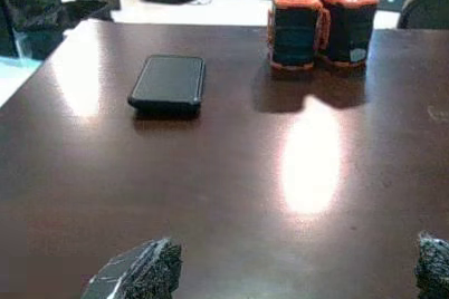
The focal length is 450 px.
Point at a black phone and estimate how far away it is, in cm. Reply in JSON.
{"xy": [168, 88], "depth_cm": 48.2}
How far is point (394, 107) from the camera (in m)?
0.493
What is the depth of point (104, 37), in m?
0.660
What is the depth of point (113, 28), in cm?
69.4
